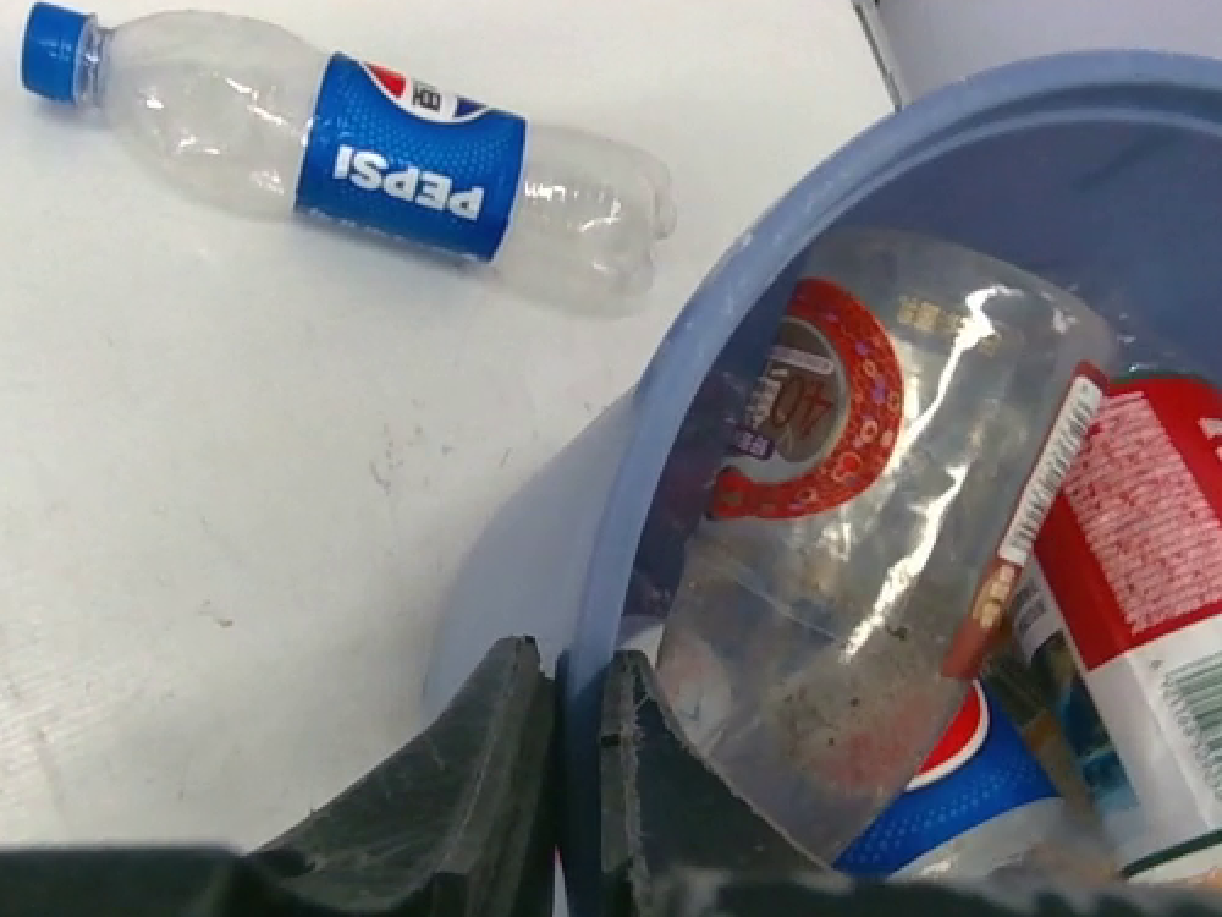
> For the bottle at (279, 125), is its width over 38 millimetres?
yes
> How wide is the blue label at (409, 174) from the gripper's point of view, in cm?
7.4 centimetres
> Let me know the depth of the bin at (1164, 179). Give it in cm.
20.4 centimetres
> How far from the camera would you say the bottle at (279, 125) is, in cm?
35.9 centimetres
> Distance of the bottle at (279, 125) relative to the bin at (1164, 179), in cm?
27.9 centimetres
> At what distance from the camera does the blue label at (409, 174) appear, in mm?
378 millimetres
